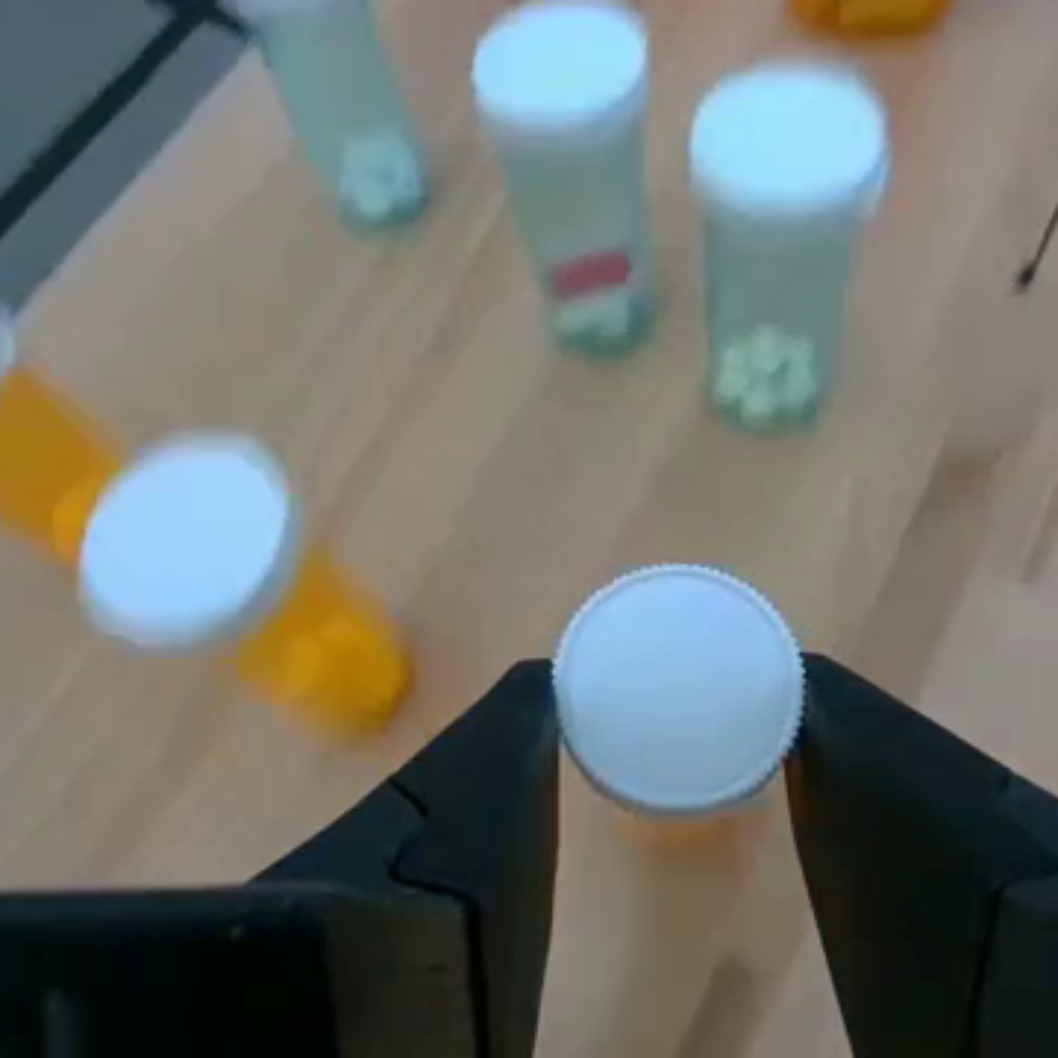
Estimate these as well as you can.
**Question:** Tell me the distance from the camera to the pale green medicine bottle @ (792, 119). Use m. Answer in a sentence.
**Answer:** The pale green medicine bottle @ (792, 119) sits about 0.131 m away.

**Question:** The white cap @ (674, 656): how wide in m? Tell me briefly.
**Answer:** Looks like 0.026 m.

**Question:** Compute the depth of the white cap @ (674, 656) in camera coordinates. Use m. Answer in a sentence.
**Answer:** It's roughly 0.101 m from the lens.

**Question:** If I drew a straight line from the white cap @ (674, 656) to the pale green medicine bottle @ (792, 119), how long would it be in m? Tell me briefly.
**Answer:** ~0.079 m

